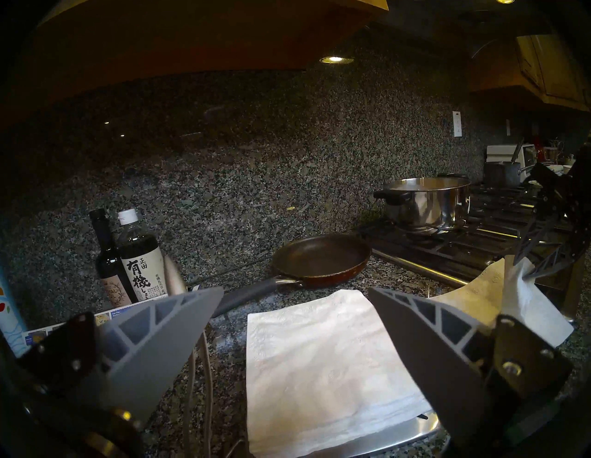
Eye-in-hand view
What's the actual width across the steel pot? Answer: 19.1 cm.
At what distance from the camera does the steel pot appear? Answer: 46.6 cm.
